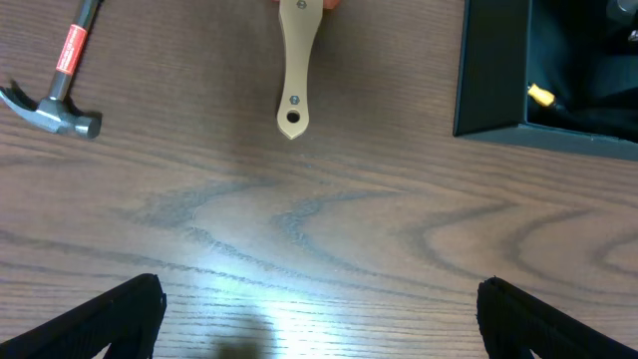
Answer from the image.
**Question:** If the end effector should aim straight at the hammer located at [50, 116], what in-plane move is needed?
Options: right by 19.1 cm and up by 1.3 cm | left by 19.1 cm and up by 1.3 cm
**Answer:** left by 19.1 cm and up by 1.3 cm

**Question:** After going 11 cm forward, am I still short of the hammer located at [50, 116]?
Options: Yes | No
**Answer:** Yes

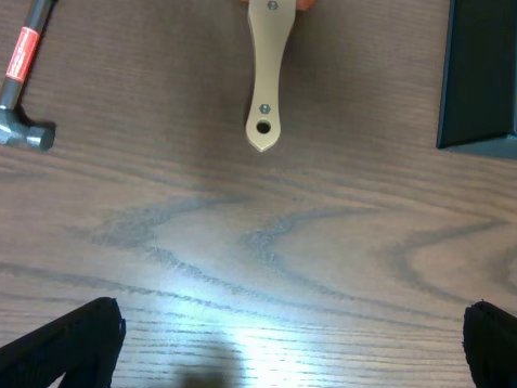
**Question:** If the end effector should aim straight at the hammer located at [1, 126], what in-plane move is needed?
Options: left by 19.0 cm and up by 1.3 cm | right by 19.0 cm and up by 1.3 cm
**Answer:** left by 19.0 cm and up by 1.3 cm

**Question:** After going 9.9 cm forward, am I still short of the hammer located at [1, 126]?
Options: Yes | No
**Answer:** Yes

